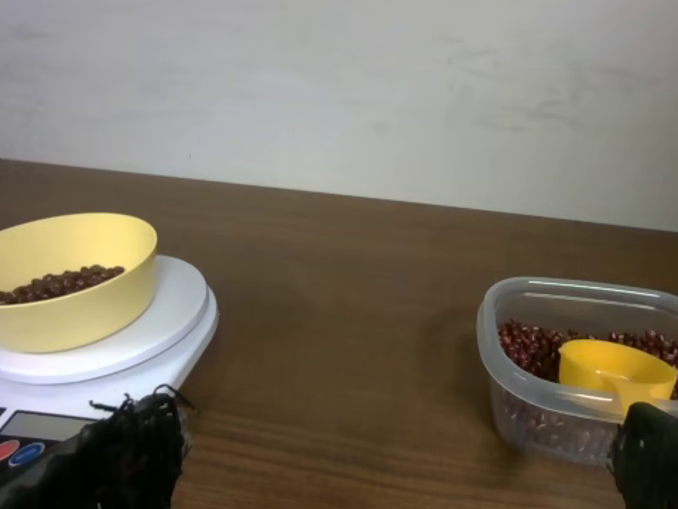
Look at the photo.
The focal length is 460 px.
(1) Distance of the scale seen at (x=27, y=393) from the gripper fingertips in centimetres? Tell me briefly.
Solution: Distance is 29.1 cm.
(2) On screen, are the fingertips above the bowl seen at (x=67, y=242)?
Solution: Nope.
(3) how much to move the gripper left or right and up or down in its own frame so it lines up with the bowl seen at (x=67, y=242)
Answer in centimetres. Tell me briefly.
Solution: It's 25.6 cm to the left and 6.3 cm down.
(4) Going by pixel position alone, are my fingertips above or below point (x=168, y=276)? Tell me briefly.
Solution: In the frame, the fingertips are below point (x=168, y=276).
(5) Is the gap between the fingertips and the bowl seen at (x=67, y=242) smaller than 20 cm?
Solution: Nope
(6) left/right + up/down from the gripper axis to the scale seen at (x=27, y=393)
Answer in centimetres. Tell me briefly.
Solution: Move 22.7 cm to the left and 11.8 cm down.
